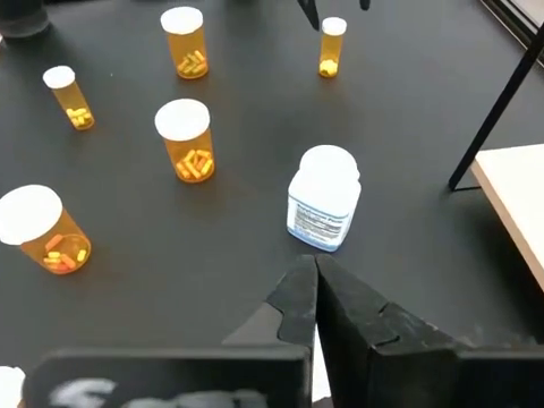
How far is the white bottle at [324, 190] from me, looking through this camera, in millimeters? Roughly 259mm
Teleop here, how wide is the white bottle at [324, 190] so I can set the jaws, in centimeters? Roughly 4.9cm
